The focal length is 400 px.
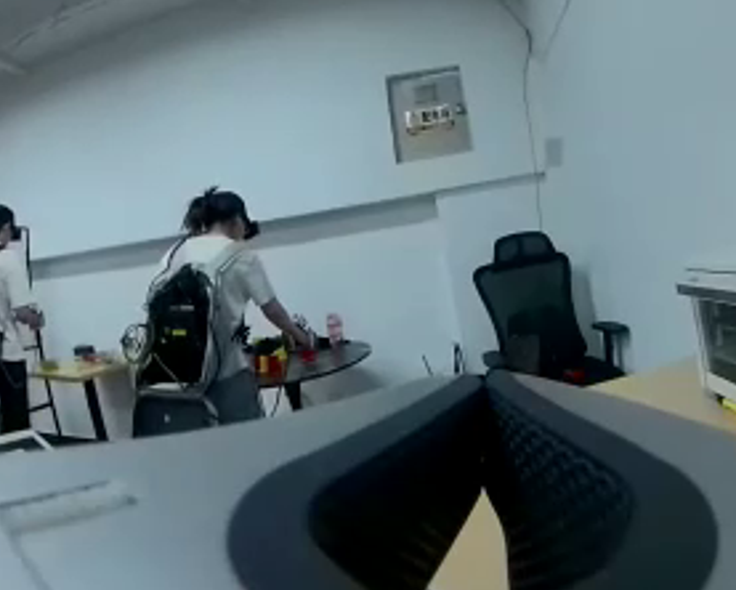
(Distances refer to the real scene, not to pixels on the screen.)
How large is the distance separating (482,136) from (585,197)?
0.728 m

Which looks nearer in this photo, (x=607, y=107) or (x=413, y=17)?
(x=607, y=107)

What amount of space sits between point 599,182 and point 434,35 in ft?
4.569

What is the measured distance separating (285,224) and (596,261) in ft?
5.796

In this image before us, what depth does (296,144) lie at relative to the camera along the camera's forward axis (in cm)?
231.7

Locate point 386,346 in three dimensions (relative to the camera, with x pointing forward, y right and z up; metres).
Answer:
(2.416, 0.103, -0.301)

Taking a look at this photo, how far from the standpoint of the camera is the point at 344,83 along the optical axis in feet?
7.265

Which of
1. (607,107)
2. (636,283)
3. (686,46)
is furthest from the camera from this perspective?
(636,283)

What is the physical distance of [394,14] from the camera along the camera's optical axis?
2.094m

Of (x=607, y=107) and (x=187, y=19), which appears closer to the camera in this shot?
(x=607, y=107)

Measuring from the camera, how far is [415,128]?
2163 mm

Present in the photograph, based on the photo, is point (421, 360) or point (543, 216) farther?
point (421, 360)

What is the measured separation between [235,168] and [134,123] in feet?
2.964

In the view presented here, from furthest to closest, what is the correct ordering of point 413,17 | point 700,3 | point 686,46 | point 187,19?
1. point 187,19
2. point 413,17
3. point 686,46
4. point 700,3

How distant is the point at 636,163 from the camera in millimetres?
1106

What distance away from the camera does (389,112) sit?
85.75 inches

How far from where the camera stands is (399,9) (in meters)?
2.082

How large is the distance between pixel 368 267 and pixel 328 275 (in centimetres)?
24.1

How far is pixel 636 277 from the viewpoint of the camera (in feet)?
4.375

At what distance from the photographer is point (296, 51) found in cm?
225.2

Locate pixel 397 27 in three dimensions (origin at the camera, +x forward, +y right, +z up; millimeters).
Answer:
(2102, 101, 1600)

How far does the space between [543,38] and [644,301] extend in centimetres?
146.6

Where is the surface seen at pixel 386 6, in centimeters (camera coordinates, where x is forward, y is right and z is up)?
(209.9, 2.3, 176.0)
